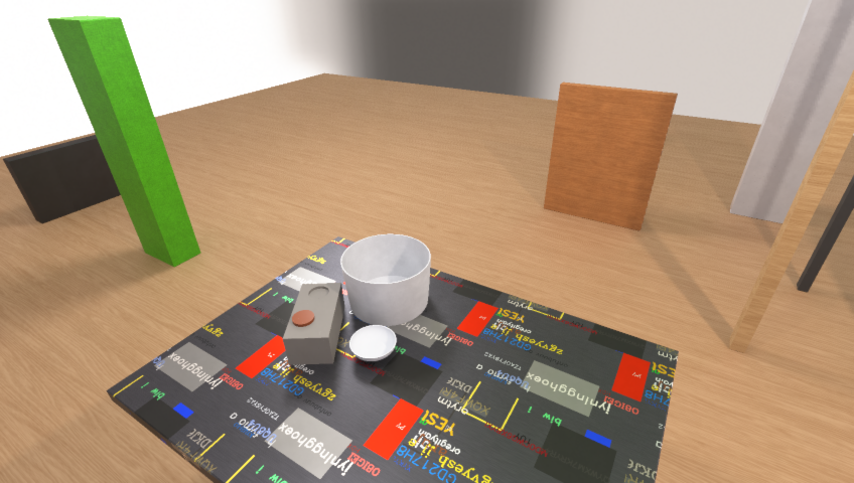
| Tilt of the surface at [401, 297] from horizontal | 86° |
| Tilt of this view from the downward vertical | 58° |
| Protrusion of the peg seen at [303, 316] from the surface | 0.7 centimeters |
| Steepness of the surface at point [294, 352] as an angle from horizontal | 90° |
